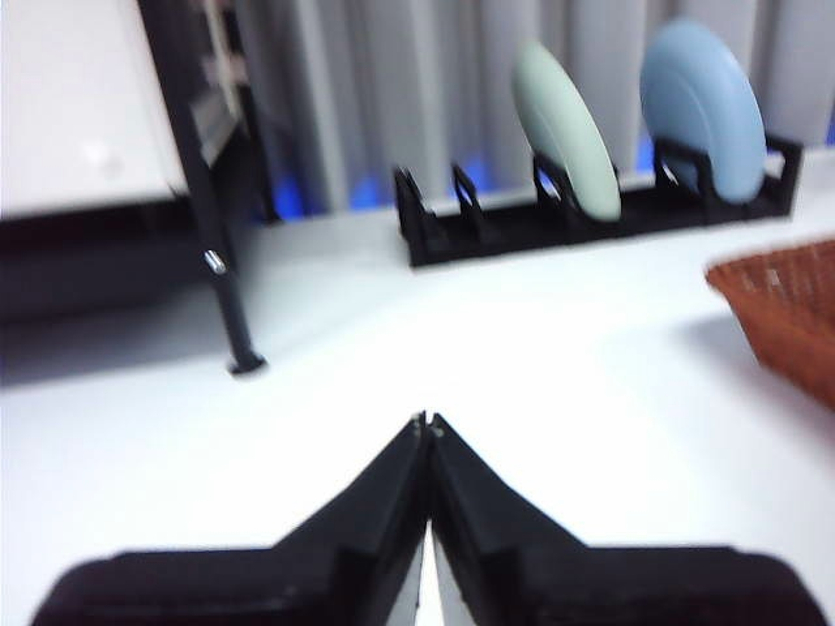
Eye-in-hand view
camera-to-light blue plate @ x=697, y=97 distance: 555 mm
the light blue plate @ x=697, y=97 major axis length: 157 mm
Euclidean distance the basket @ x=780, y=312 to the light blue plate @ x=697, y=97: 299 mm
